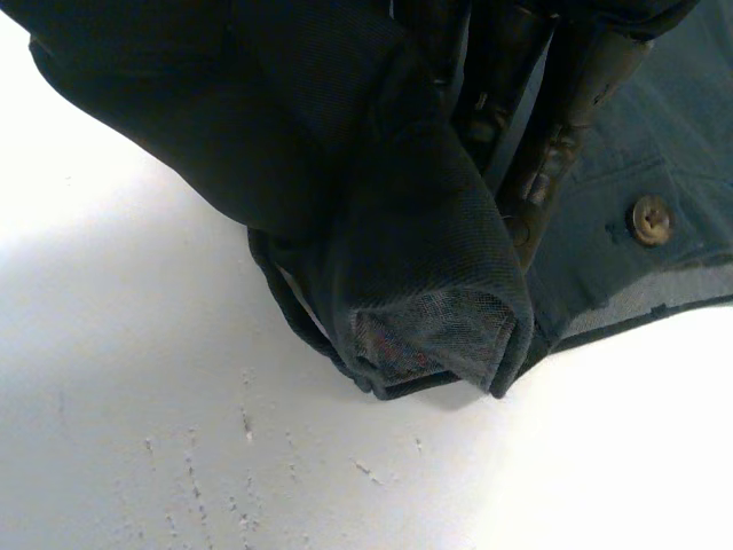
How far away from the viewer does point (x=351, y=389) sit (cm)?
11.9
camera to point (x=328, y=364) distance pls
(in cm)
11.9
Now find how far point (x=328, y=364) is from point (x=351, y=389). (in cm)
0.9
